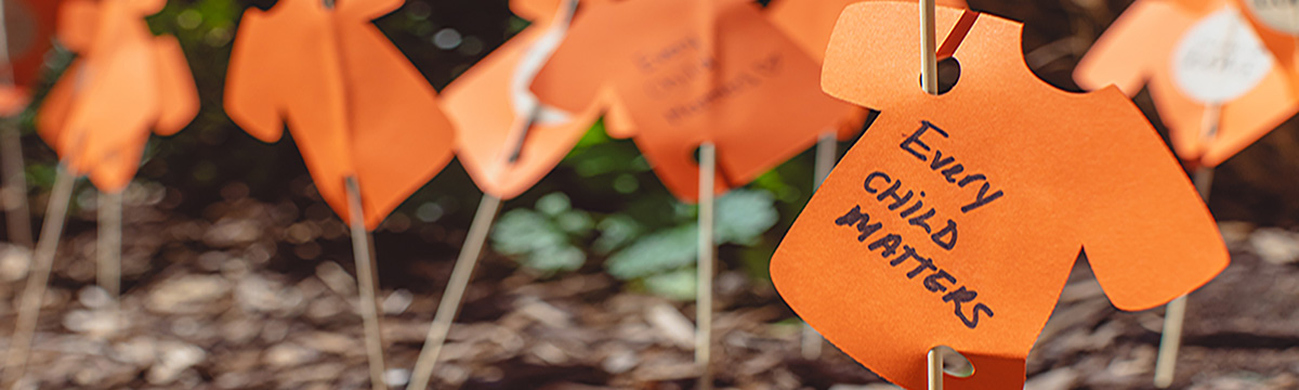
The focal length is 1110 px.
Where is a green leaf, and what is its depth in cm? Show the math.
Position in the image: (656, 254)
Endpoints: (609, 271), (696, 238)
Span in the image = sqrt((696 - 609)**2 + (271 - 238)**2) = 93 px
Actual span ~ 5.7 cm
Depth = focal length * actual span / span in the image = 1110 * 5.7 / 93 = 68.0 cm
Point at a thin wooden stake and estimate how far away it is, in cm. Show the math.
Position in the image: (818, 178)
Endpoints: (808, 358), (826, 131)
Span in the image = sqrt((826 - 808)**2 + (358 - 131)**2) = 228 px
Actual span ~ 10.5 cm
Depth = focal length * actual span / span in the image = 1110 * 10.5 / 228 = 51.1 cm
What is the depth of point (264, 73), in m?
0.404
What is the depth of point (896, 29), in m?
0.265
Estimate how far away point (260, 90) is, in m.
0.407
